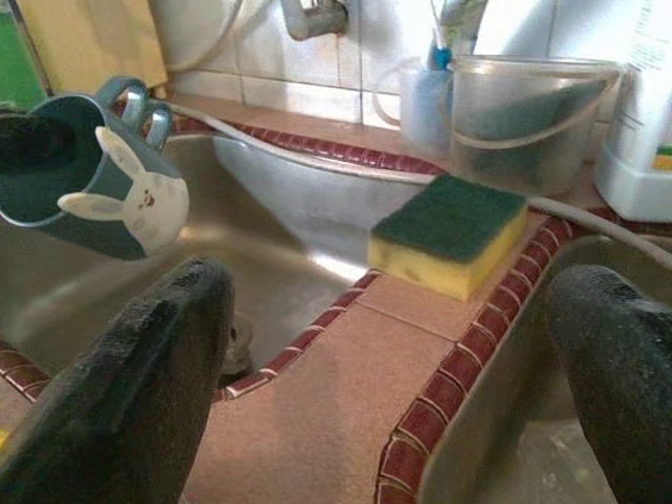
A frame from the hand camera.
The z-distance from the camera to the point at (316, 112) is 57.2 cm.
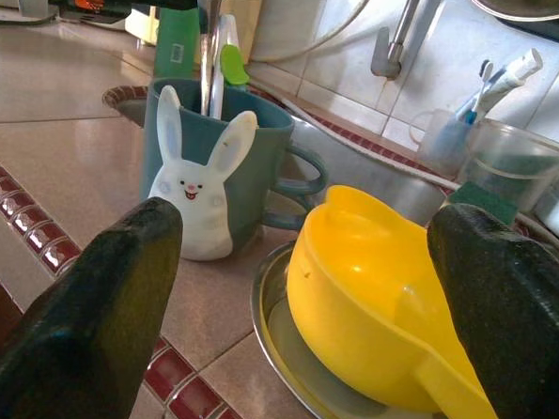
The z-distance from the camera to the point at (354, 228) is 23.2 cm.
